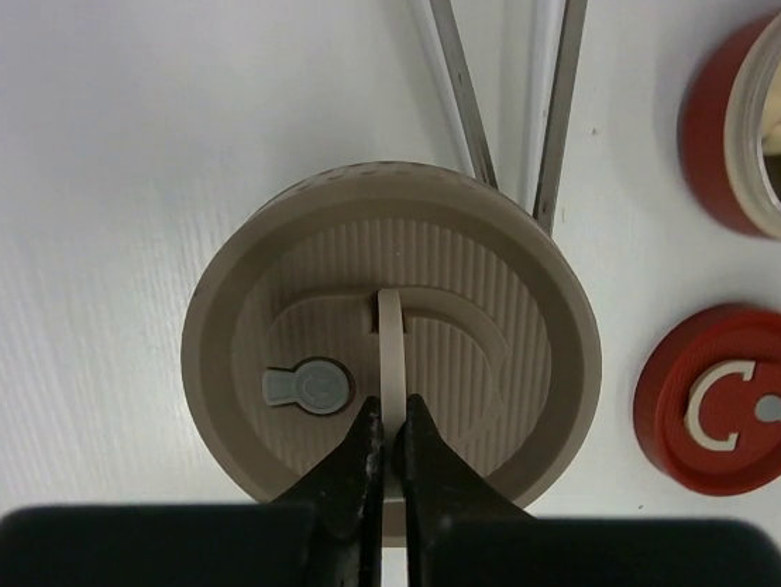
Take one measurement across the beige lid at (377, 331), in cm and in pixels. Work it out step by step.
Physical span ~ 11.0 cm
Opposite edges: (185, 329), (597, 335)
Span in the image = sqrt((597 - 185)**2 + (335 - 329)**2) = 412 px
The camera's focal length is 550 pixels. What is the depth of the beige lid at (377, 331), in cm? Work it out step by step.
Depth = focal length * physical span / span in the image = 550 * 11.0 / 412 = 14.7 cm
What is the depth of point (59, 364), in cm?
26.6
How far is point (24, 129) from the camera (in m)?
0.24
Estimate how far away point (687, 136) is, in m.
0.28
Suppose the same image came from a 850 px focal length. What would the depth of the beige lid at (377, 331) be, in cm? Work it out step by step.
Depth = focal length * physical span / span in the image = 850 * 11.0 / 412 = 22.7 cm
